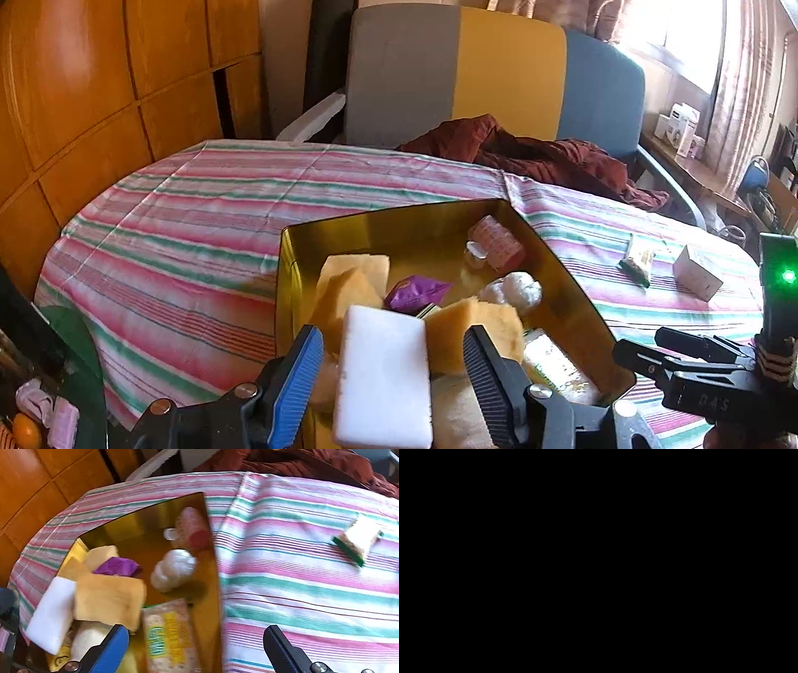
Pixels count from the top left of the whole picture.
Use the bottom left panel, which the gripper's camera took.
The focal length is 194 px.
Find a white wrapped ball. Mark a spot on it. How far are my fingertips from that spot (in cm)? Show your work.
Where the fingertips would meet: pixel (196, 626), depth ≈ 12.9 cm
White wrapped ball: pixel (173, 568), depth ≈ 22.3 cm
Ahead = object depth − fingertip depth = 22.3 − 12.9 = 9.4 cm
Right of the fingertips ≈ -2.7 cm
Down from the fingertips ≈ -4.1 cm
Straight-line distance = √(ahead² + right² + down²) = √(9.4² + (-2.7)² + (-4.1)²) = 10.6 cm
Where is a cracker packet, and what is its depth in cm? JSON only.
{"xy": [171, 642], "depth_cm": 17.2}
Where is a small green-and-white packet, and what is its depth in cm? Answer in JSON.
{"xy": [357, 538], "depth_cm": 19.6}
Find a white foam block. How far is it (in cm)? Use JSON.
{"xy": [52, 613], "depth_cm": 18.2}
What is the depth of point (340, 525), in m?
0.24
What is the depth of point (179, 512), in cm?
31.8
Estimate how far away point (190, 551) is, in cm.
28.6
